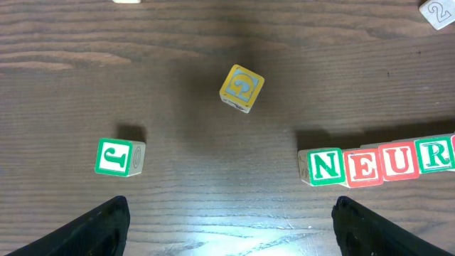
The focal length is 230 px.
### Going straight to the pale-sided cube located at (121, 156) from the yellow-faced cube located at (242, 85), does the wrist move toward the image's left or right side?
Left

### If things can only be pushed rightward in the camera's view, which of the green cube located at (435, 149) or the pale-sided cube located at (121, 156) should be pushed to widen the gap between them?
The green cube

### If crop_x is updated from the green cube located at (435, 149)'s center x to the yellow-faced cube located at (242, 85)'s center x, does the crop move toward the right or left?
Left

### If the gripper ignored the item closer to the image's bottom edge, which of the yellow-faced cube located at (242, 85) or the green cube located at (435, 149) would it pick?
The yellow-faced cube

